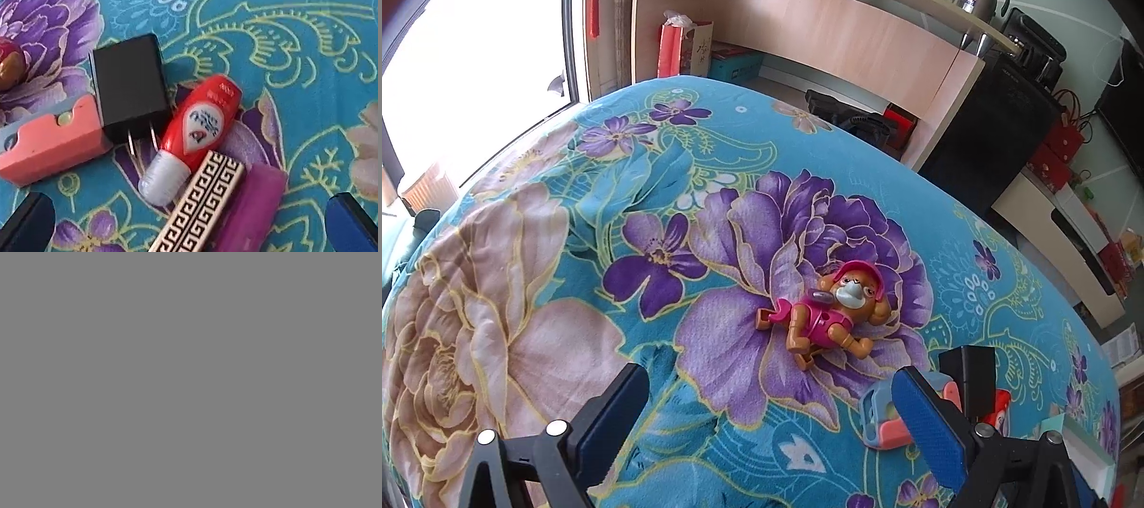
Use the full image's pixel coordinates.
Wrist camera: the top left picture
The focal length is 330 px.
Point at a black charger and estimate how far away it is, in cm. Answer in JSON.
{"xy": [130, 88], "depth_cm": 17.2}
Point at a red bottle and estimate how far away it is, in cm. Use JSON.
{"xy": [197, 131], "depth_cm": 16.2}
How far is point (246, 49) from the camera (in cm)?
20.6
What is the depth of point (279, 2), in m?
0.220
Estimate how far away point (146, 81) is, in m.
0.173
